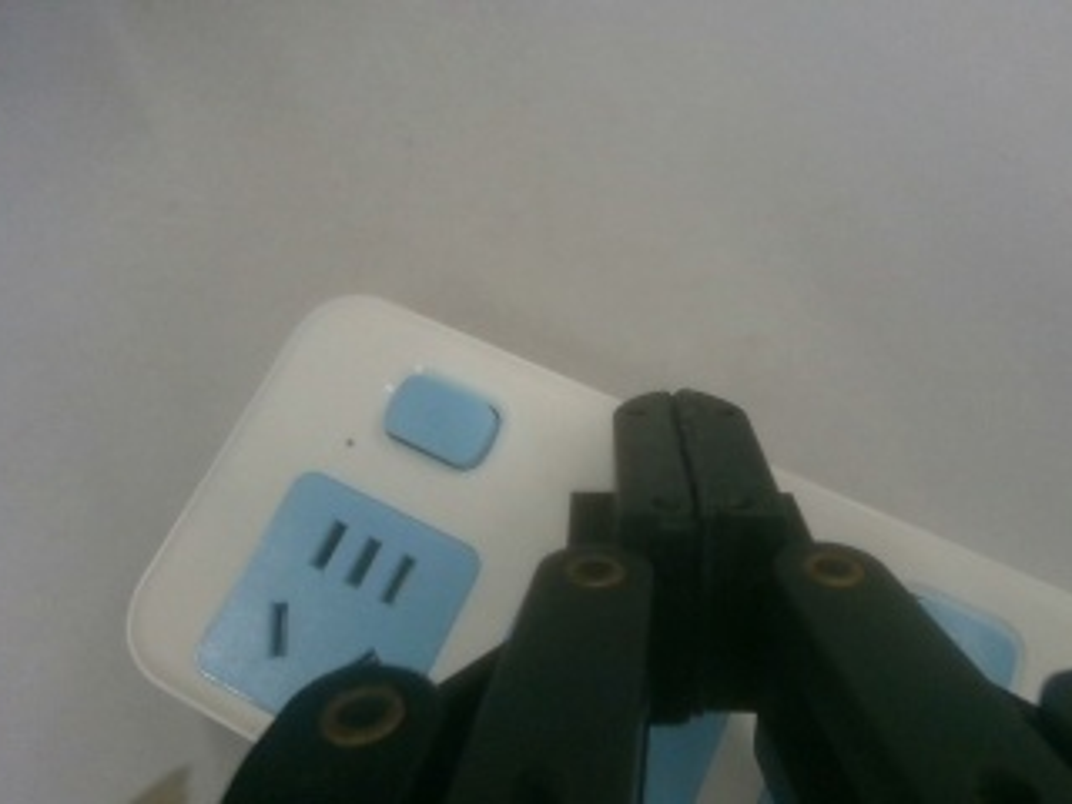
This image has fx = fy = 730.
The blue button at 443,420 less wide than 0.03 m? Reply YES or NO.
YES
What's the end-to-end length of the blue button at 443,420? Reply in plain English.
My estimate is 0.018 m.
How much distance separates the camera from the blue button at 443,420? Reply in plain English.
Around 0.119 m.
